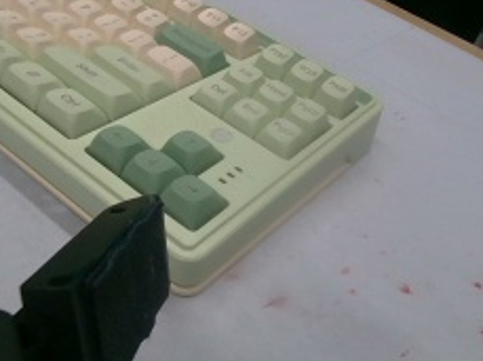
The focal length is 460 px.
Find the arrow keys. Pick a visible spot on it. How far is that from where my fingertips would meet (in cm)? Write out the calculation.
Where the fingertips would meet: pixel (332, 235), depth ≈ 11.2 cm
Arrow keys: pixel (157, 167), depth ≈ 16.8 cm
Ahead = object depth - fingertip depth = 16.8 - 11.2 = 5.6 cm
Right of the fingertips ≈ -6.0 cm
Down from the fingertips ≈ -2.1 cm
Total distance = sqrt(ahead^2 + right^2 + down^2) = sqrt(5.6^2 + (-6.0)^2 + (-2.1)^2) = 8.5 cm
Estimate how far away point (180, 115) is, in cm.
20.3
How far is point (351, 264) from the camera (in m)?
0.20
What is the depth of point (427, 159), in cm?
28.1
